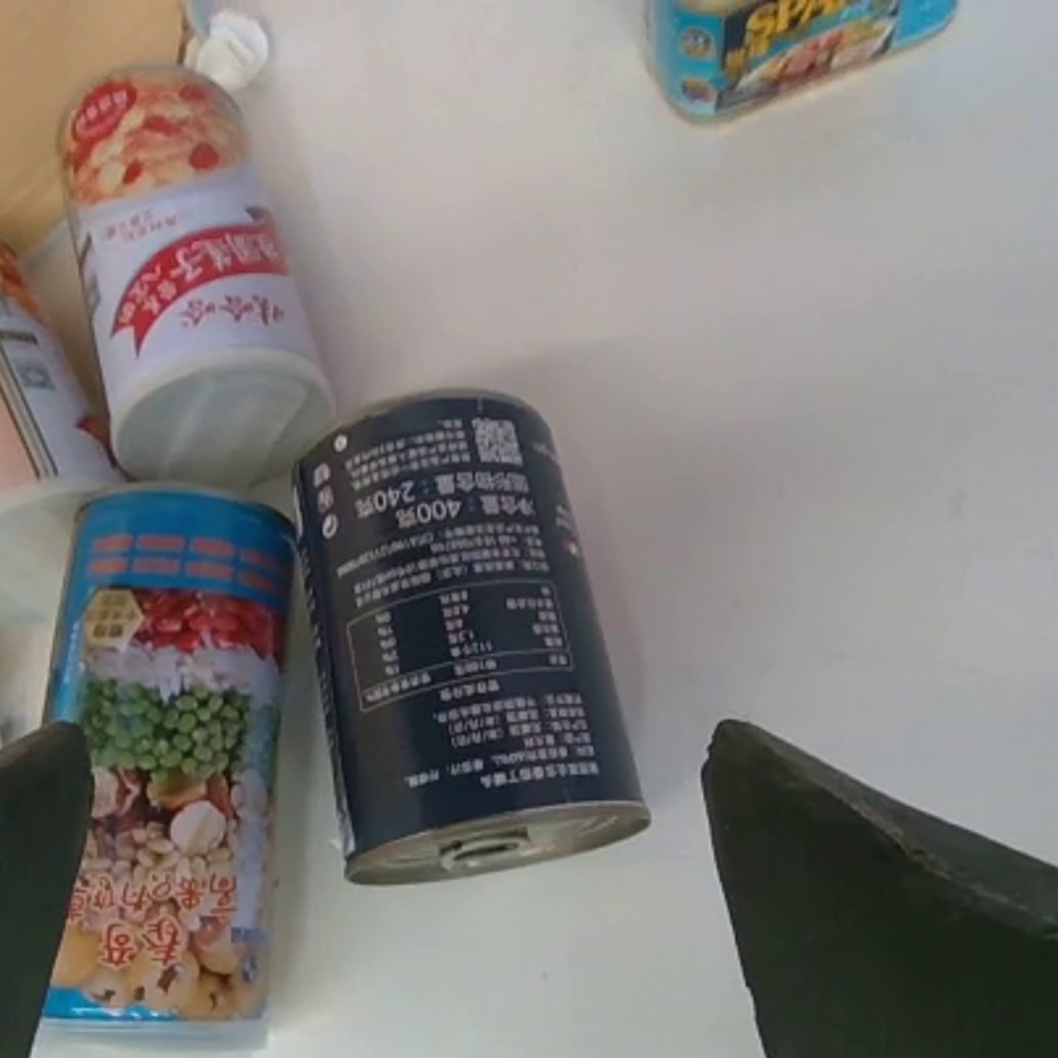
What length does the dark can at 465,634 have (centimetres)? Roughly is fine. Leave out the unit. 12
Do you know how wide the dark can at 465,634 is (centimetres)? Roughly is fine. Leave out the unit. 7
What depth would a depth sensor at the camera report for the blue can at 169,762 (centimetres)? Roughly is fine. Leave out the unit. 25
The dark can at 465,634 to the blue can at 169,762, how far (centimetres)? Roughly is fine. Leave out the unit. 8
